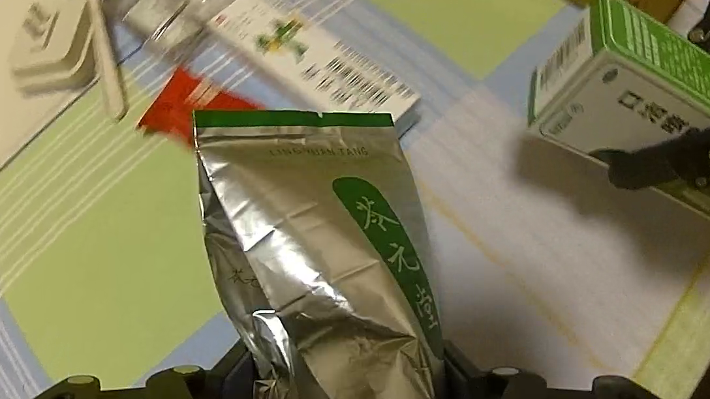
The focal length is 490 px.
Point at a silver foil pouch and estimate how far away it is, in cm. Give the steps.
Location: (313, 219)
Opposite edges: (225, 308), (430, 278)
Apparent size = √((430 - 225)² + (308 - 278)²) = 207 px
True size ≈ 5.8 cm
Distance = focal length · true size / apparent size = 490 · 5.8 / 207 = 13.7 cm
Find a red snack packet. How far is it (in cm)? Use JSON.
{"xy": [186, 92], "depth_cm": 24.8}
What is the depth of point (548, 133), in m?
0.167
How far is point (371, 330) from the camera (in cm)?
12.1
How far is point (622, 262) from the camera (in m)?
0.238
